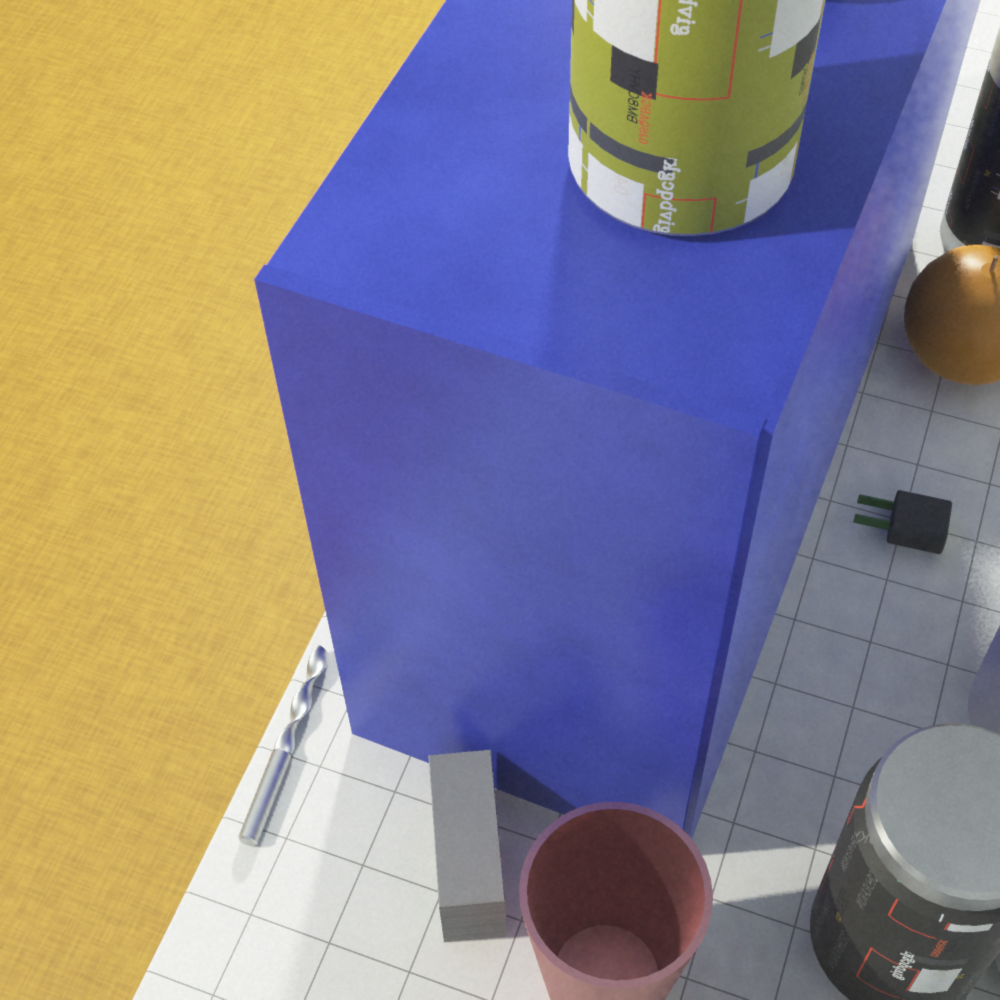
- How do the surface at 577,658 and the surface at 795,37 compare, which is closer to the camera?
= surface at 795,37
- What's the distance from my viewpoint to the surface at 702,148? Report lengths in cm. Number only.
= 46.4
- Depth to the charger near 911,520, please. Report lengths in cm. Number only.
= 79.7
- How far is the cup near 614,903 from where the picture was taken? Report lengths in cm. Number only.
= 67.7
